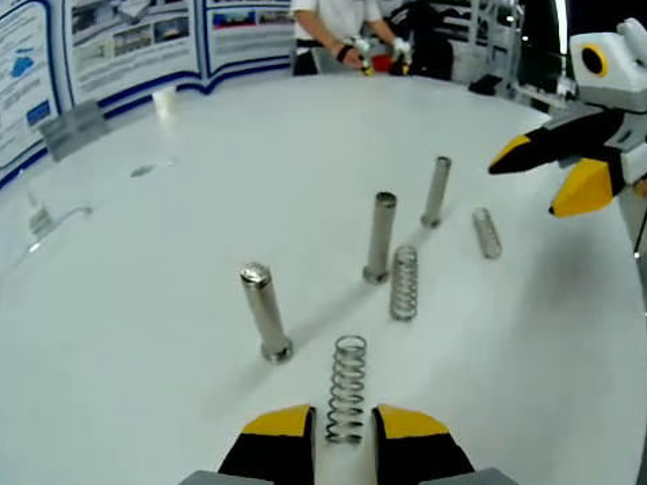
- What's the range from the camera to the surface at (x=236, y=49)?
(1) 86.5 centimetres
(2) 390.4 centimetres
(3) 183.8 centimetres
(4) 829.3 centimetres
- 3
- What's the range from the camera to the surface at (x=272, y=327)?
(1) 11.9 centimetres
(2) 5.6 centimetres
- 1
- What's the range from the camera to the surface at (x=515, y=252)?
(1) 12.5 centimetres
(2) 7.8 centimetres
(3) 19.9 centimetres
(4) 4.9 centimetres
- 3
- What's the range from the camera to the surface at (x=303, y=296)?
(1) 34.3 centimetres
(2) 17.1 centimetres
(3) 68.6 centimetres
- 2
- What's the range from the camera to the surface at (x=371, y=476)?
(1) 6.1 centimetres
(2) 19.6 centimetres
(3) 13.3 centimetres
(4) 9.0 centimetres
- 4
- What's the range from the camera to the surface at (x=217, y=272)?
(1) 18.9 centimetres
(2) 31.3 centimetres
(3) 11.4 centimetres
(4) 6.8 centimetres
- 1
- What's the range from the camera to the surface at (x=433, y=400)?
(1) 2.7 centimetres
(2) 1.3 centimetres
(3) 5.6 centimetres
(4) 11.6 centimetres
- 4
